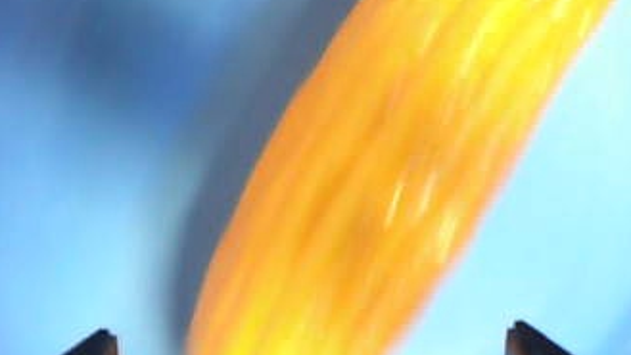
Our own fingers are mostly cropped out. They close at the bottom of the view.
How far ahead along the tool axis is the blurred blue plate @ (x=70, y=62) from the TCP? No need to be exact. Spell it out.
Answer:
twelve centimetres
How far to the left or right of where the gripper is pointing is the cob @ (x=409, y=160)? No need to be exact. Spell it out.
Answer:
two centimetres right
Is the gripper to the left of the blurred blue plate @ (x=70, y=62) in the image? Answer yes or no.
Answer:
no
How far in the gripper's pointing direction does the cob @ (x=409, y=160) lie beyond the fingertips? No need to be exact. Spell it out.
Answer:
eight centimetres
